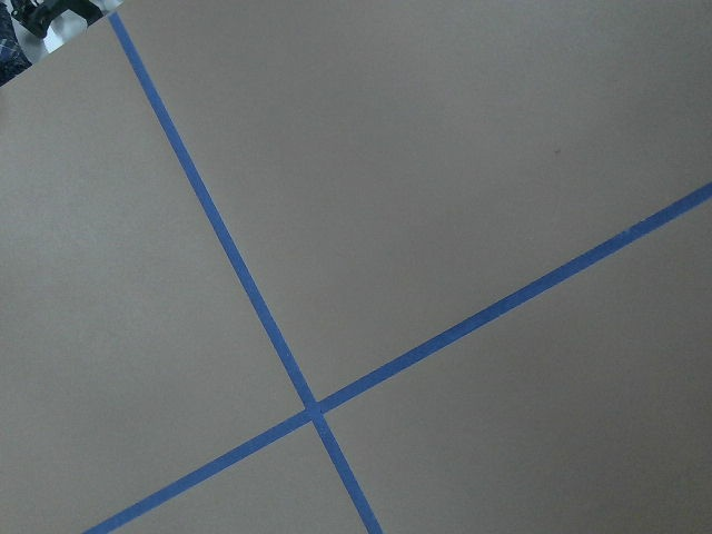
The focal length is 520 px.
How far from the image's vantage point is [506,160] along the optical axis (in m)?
0.392

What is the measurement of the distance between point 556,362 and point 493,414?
59 mm

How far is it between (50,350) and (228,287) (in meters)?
0.167

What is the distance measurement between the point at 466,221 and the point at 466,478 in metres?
0.189

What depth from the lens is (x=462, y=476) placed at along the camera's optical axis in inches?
14.81

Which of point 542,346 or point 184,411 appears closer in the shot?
point 542,346

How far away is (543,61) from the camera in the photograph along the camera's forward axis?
0.395 m

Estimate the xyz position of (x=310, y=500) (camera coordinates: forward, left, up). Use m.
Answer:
(0.392, 0.035, -0.174)

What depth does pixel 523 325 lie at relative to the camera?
379 mm

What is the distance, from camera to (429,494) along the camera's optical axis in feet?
1.242

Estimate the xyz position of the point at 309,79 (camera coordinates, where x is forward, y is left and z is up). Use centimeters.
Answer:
(42.4, 3.8, 15.6)

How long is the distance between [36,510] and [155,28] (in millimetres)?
422

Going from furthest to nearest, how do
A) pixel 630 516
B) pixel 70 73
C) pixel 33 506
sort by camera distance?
1. pixel 70 73
2. pixel 33 506
3. pixel 630 516

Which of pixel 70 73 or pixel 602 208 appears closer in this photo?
pixel 602 208

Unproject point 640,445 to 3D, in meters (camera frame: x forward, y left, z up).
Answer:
(0.359, -0.197, -0.122)

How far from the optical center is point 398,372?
1.281ft

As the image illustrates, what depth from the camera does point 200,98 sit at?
439mm

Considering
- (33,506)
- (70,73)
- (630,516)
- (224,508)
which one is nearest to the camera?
(630,516)

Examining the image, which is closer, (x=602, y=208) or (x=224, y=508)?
(x=602, y=208)

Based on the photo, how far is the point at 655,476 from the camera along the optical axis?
0.355 m

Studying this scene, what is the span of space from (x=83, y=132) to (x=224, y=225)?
15.8 centimetres

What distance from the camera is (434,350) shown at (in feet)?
1.273

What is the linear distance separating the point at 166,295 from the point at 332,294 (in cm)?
13.9
